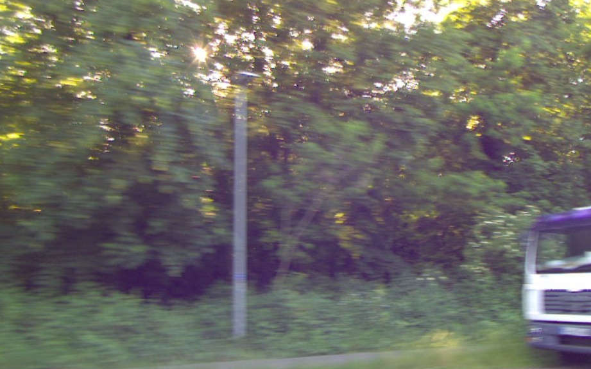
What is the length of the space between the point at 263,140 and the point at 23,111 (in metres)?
5.63

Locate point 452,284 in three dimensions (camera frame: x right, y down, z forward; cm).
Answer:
(437, 266, 1721)

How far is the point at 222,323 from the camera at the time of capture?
1316 cm

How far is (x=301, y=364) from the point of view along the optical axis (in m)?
9.19

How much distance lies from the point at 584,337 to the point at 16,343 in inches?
376

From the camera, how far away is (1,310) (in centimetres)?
1200

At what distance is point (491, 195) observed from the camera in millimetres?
19545

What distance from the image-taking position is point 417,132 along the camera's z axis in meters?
15.2

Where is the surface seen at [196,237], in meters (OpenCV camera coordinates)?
(-2.10, 1.08, 13.45)

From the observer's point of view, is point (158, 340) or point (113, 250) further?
point (113, 250)

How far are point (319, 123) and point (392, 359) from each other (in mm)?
5561

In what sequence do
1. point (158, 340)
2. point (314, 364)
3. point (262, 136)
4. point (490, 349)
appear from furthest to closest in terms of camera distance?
point (262, 136), point (158, 340), point (490, 349), point (314, 364)

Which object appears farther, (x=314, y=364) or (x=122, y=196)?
(x=122, y=196)

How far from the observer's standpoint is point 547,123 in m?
22.8

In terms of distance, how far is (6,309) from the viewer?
11.8m

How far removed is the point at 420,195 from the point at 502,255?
11.8 feet

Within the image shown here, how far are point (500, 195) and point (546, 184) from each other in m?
4.73

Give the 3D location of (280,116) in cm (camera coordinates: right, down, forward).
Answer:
(-34, -145, 1452)

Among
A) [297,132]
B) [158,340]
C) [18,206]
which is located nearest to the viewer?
[158,340]

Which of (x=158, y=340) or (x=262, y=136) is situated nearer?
(x=158, y=340)

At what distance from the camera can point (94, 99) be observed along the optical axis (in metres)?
11.7

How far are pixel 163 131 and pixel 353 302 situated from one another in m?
6.14

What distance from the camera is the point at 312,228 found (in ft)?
51.5
